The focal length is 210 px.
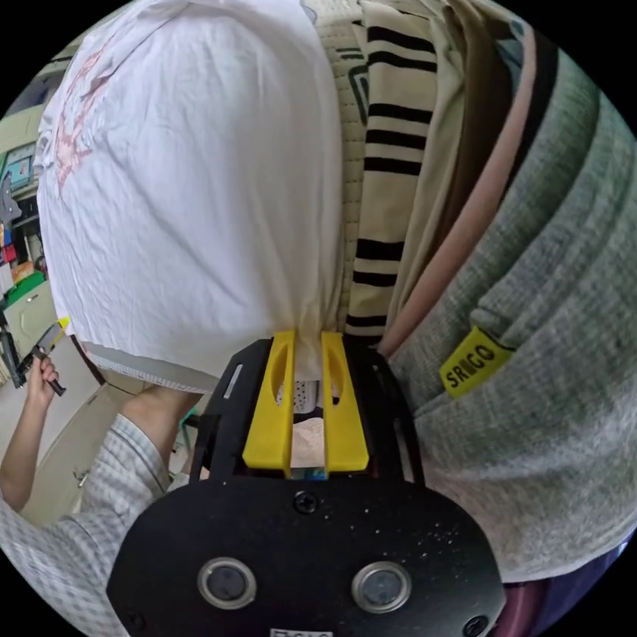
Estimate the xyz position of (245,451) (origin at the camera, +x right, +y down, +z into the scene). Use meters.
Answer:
(-0.023, 0.042, 0.057)

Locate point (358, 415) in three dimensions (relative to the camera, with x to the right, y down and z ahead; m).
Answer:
(0.015, 0.034, 0.070)

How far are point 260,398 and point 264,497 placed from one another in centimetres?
3.9

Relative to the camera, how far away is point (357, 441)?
0.202ft

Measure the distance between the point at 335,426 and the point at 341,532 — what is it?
3.5 centimetres

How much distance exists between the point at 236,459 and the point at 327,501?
1.22 inches

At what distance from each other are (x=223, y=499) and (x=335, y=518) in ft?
0.096

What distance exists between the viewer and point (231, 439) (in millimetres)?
60

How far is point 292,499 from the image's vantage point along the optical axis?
4.1cm

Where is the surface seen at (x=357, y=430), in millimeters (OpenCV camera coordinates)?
(13, 37, 65)

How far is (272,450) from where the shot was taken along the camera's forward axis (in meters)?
0.058

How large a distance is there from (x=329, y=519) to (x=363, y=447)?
2.7 centimetres

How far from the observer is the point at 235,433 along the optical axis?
2.43 inches

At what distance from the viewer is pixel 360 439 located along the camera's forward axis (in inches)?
2.45

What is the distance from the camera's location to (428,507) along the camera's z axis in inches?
1.49

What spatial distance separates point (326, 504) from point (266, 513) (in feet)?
0.050

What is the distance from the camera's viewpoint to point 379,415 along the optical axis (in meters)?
0.070

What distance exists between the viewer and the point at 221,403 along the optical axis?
73mm
